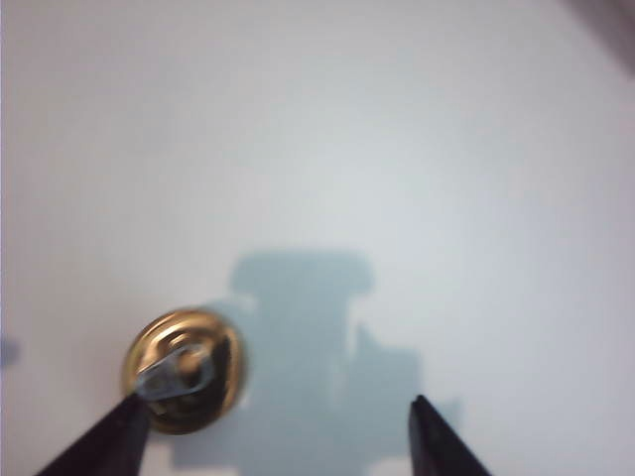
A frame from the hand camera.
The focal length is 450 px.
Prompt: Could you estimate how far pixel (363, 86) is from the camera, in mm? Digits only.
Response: 311

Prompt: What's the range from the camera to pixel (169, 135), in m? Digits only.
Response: 0.293

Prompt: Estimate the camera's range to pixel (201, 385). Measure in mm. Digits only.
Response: 240

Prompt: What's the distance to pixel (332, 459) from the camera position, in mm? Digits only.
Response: 271

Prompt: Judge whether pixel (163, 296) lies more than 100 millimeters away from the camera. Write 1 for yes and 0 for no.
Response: 1

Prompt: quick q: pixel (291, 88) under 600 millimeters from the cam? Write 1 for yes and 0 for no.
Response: 1

